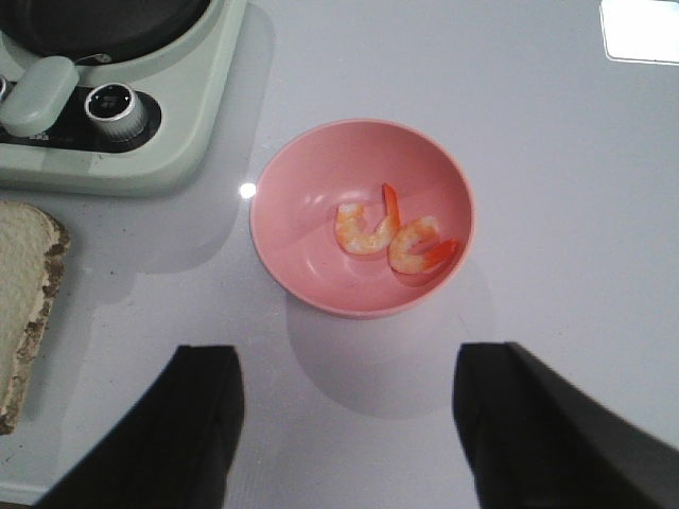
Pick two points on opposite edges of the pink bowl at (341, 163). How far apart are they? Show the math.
Physical size ≈ 13.3 cm
Edge pixels: (250, 218), (473, 218)
Size in the image = 473 - 250 = 223 px
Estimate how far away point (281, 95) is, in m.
0.429
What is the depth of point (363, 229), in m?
0.362
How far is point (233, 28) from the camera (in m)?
0.400
